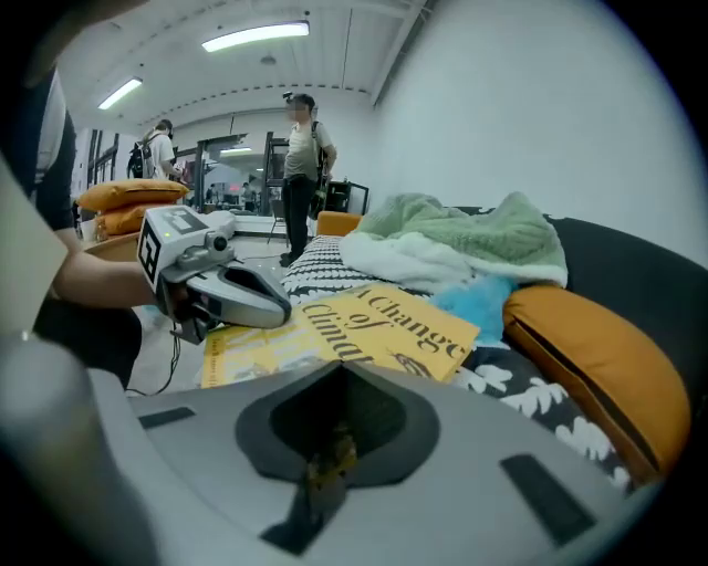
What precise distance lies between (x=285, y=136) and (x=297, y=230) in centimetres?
263.5

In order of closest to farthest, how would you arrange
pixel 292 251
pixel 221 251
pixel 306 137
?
pixel 221 251
pixel 306 137
pixel 292 251

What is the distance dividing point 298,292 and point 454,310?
0.269m

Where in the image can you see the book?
(387, 322)

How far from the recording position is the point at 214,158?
102.02 inches

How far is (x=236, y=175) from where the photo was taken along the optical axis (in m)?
2.790

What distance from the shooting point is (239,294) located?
0.124 m

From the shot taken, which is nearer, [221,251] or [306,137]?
[221,251]

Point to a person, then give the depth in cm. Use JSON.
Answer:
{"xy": [295, 166], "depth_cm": 118.8}

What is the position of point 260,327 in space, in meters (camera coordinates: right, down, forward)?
(-0.075, 0.038, 0.136)

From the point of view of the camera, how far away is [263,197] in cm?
291.5

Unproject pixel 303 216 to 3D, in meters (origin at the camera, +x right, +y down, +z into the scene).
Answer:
(-0.385, -0.620, 1.434)

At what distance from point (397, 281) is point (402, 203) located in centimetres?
42.6

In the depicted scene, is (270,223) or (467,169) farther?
(270,223)

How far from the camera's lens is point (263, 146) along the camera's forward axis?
8.408 feet

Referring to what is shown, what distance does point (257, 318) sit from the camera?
0.130m

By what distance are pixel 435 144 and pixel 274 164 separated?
3.079 meters

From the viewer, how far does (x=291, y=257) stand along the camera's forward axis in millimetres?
1603

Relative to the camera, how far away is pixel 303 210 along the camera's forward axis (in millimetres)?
1410
